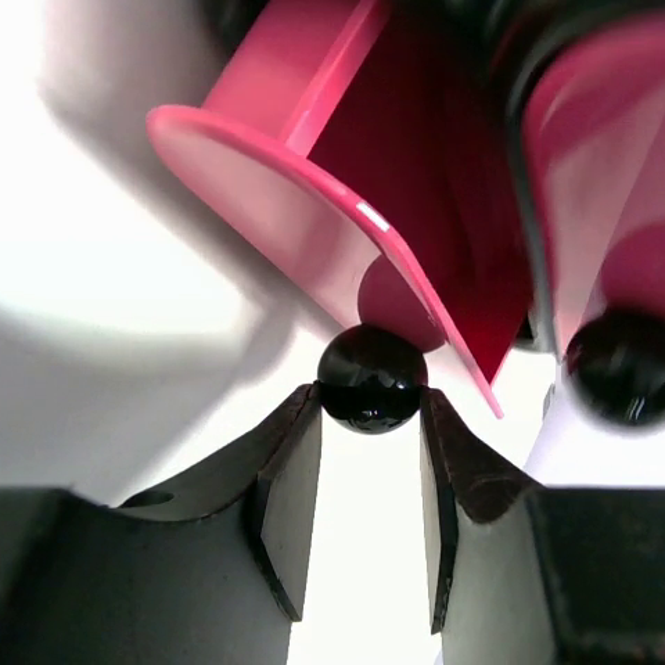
### How far do the arm's fingertips sit from the black knob near column 370, row 370? Answer in a sentence.
I'd put it at 1.3 cm.

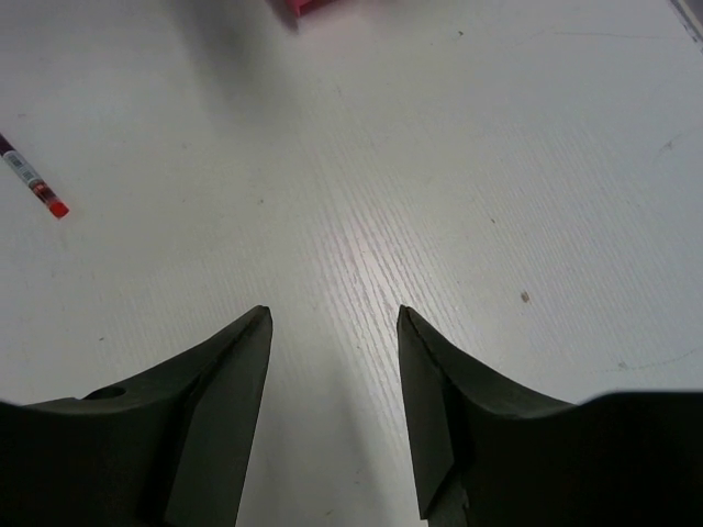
### How far do the arm's fingertips sit from the red pen near column 13, row 158? Answer in a sentence.
I'd put it at 27.9 cm.

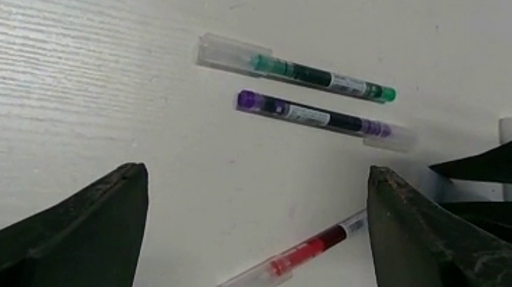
### How far do the arm's fingertips sit from the green marker near column 218, row 53? Answer in a sentence.
I'd put it at 14.2 cm.

